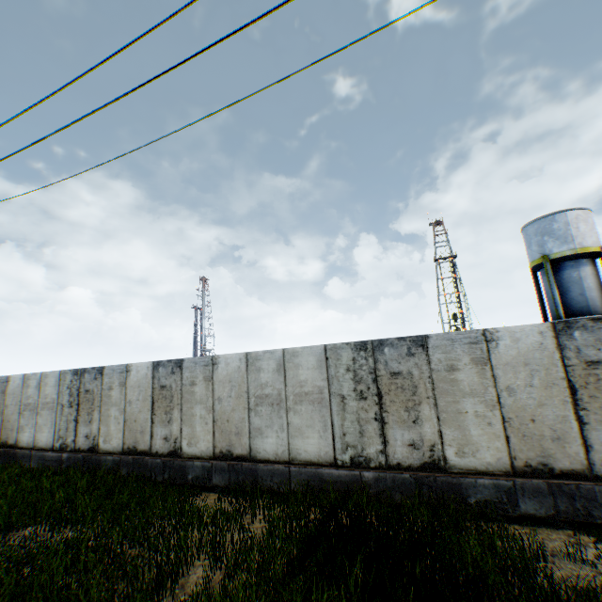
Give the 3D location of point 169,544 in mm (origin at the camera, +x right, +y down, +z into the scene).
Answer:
(-2464, 4566, 5652)

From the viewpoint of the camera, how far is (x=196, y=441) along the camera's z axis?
897cm

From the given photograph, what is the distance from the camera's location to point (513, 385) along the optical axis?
6.25 m

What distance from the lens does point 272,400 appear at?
826 centimetres

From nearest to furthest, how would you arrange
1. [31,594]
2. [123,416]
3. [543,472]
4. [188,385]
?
[31,594] → [543,472] → [188,385] → [123,416]

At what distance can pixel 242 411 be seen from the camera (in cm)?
855

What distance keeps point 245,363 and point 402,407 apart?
4415 millimetres

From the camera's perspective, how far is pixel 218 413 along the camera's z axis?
29.0 ft

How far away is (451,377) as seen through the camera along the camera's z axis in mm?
6703

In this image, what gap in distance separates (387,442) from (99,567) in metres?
5.74

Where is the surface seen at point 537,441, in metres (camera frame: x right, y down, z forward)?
(4.67, 2.78, 5.94)

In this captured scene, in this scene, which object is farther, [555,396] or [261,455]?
[261,455]

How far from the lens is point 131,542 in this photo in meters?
5.89

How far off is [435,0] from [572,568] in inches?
353

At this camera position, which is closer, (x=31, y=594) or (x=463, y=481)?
(x=31, y=594)

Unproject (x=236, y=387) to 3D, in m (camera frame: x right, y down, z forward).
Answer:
(-1.87, 2.50, 8.76)

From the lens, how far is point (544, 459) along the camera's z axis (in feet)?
19.2

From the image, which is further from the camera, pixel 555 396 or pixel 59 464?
pixel 59 464

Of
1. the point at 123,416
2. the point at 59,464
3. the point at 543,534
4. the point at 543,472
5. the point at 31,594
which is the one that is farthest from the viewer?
the point at 59,464

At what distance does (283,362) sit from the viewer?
8.32 m

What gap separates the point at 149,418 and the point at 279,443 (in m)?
4.77

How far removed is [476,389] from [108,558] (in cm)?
762

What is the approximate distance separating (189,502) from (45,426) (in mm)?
8497
